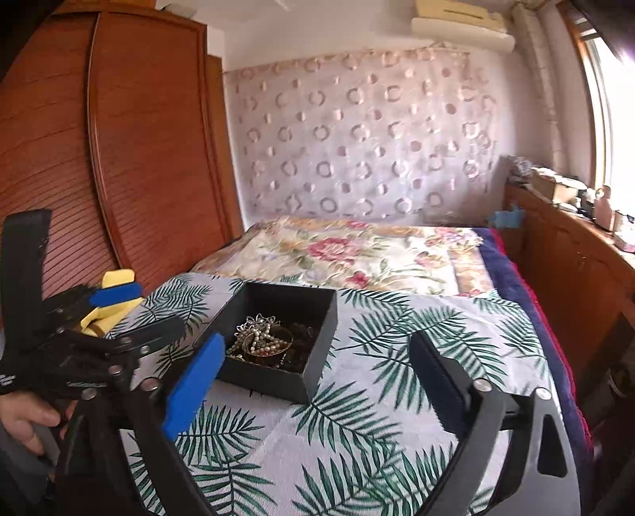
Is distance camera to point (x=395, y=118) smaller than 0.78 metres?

No.

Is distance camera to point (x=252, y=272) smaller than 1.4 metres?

Yes.

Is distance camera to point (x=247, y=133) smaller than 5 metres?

Yes.

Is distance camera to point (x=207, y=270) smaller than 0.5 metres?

No.

